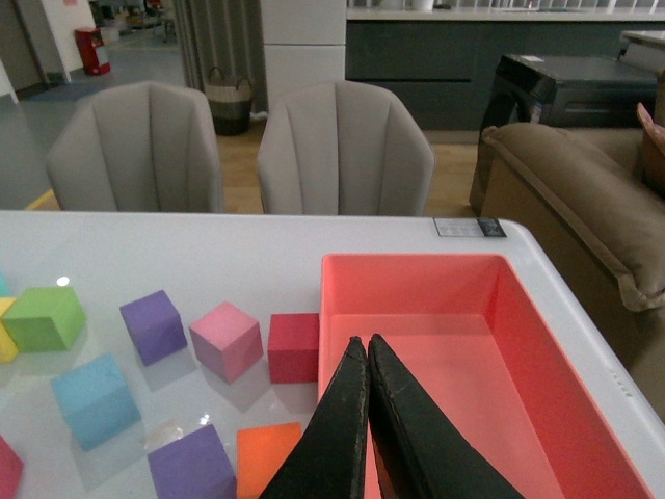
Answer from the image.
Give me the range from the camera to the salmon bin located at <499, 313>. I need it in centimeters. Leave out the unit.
56.5
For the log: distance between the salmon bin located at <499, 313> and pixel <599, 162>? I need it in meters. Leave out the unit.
0.944
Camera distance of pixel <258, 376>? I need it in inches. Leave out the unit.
20.5
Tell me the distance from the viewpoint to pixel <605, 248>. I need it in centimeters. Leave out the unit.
96.8
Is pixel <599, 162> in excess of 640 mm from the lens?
Yes
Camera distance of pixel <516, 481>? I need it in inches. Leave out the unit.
16.3
